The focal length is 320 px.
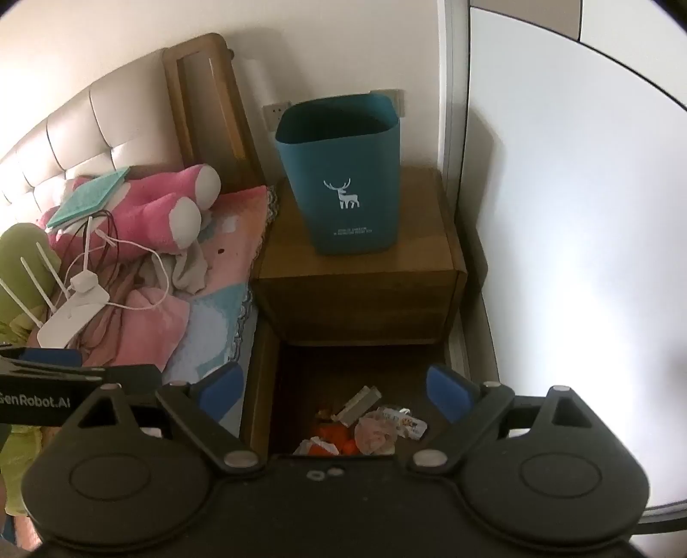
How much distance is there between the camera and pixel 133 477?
0.145 ft

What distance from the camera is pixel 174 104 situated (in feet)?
2.047

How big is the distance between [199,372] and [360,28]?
838 millimetres

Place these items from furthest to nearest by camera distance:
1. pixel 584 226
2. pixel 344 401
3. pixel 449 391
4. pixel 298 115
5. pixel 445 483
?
pixel 344 401
pixel 298 115
pixel 584 226
pixel 449 391
pixel 445 483

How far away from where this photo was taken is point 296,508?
0.044 meters

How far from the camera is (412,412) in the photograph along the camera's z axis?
90.6cm

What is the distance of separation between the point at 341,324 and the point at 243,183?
0.466 metres

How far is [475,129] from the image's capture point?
0.616m

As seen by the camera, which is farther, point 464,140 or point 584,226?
point 464,140

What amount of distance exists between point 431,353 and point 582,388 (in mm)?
718

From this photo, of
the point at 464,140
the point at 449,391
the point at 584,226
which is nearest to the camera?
the point at 449,391

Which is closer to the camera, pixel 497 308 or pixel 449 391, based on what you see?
pixel 449 391

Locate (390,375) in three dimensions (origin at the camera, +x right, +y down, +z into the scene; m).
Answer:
(0.176, 0.259, 0.986)

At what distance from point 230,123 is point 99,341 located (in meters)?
0.572

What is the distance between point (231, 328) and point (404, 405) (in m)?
0.578

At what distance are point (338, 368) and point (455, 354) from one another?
14.82 inches

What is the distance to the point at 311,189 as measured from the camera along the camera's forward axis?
539 millimetres

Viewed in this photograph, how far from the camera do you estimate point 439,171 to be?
0.843 meters

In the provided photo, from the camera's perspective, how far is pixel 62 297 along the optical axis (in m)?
0.517

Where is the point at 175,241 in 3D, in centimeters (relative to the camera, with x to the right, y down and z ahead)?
(-31.9, -10.7, 57.5)

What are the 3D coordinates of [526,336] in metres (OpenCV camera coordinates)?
(0.326, 0.072, 0.472)

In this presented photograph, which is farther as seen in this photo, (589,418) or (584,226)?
(584,226)

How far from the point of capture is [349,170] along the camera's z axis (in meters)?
0.498
